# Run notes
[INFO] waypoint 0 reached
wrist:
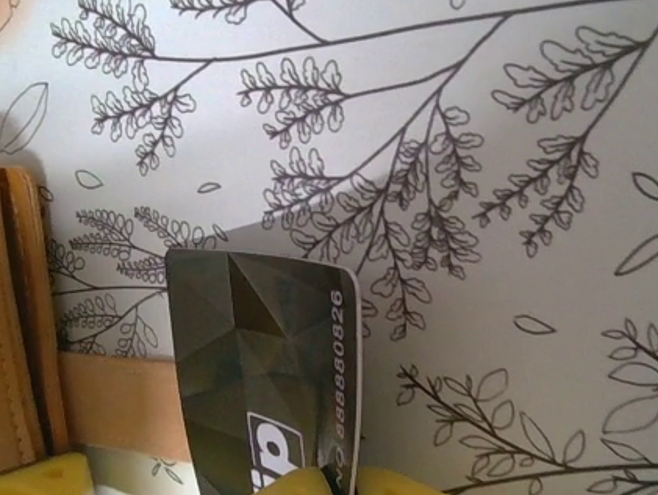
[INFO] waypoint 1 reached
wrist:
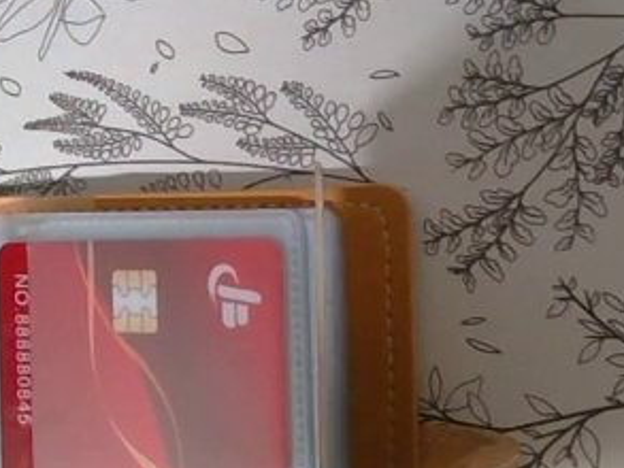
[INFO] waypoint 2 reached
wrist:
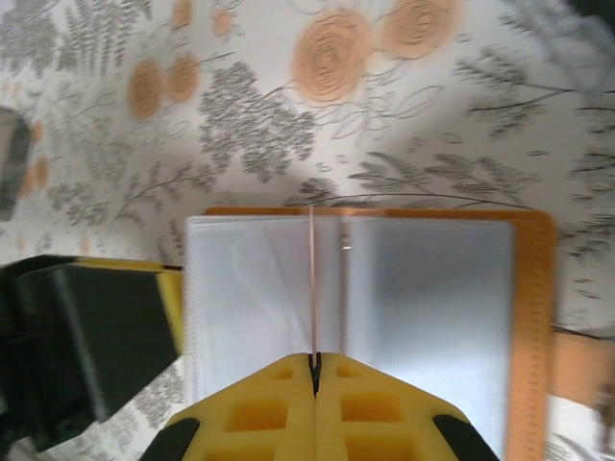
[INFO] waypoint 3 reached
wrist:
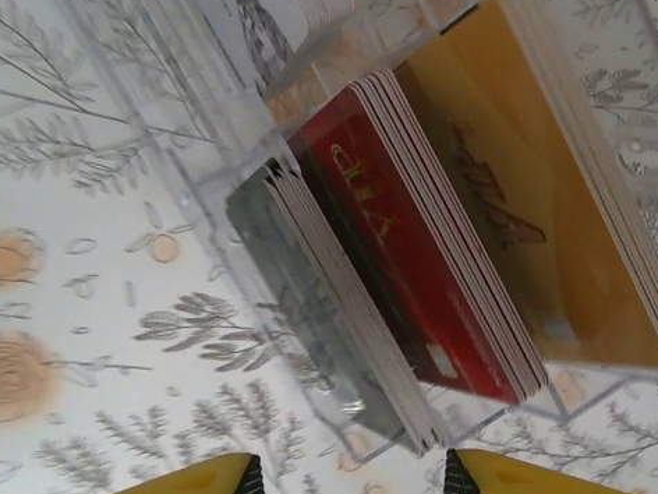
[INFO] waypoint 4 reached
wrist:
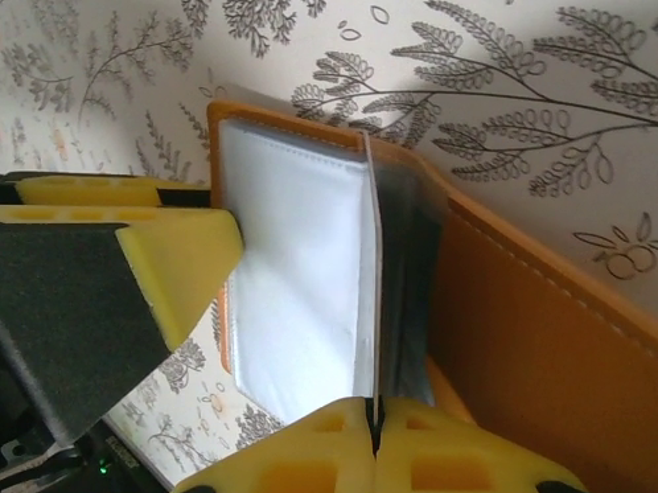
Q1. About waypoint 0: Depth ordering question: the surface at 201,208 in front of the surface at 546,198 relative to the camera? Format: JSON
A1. {"estimate": false}

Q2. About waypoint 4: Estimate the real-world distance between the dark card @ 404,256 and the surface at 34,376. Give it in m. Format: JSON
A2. {"estimate_m": 0.092}

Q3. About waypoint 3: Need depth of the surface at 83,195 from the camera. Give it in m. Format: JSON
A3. {"estimate_m": 0.180}

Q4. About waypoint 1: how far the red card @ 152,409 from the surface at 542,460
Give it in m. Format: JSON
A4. {"estimate_m": 0.066}

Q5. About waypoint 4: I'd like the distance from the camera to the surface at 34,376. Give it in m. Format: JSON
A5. {"estimate_m": 0.127}

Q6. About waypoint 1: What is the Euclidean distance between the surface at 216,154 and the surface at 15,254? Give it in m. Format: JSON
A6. {"estimate_m": 0.041}

